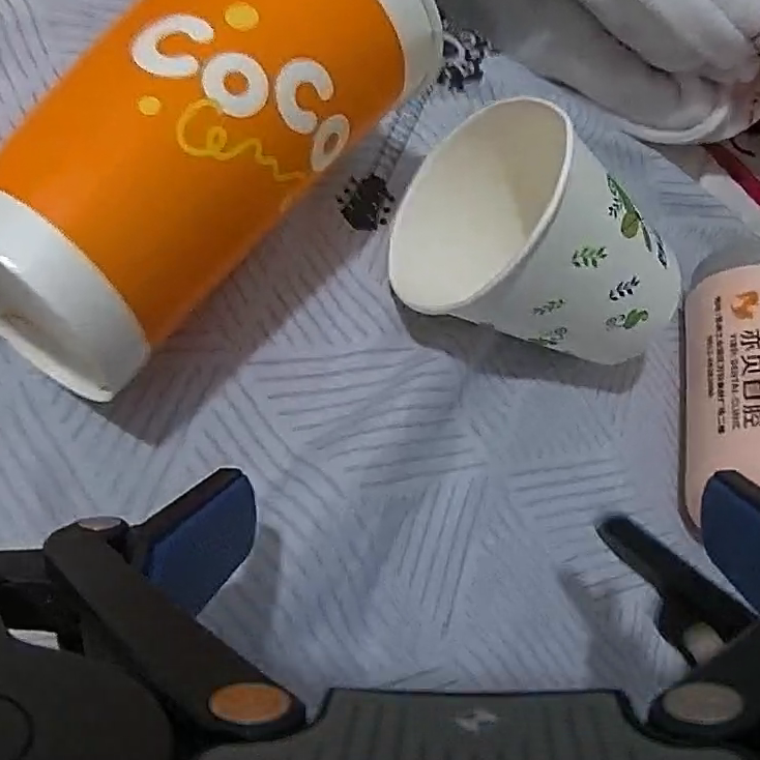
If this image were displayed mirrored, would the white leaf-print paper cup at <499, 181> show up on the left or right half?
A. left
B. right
A. left
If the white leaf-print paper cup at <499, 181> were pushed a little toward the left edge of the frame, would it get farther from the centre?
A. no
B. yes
A. no
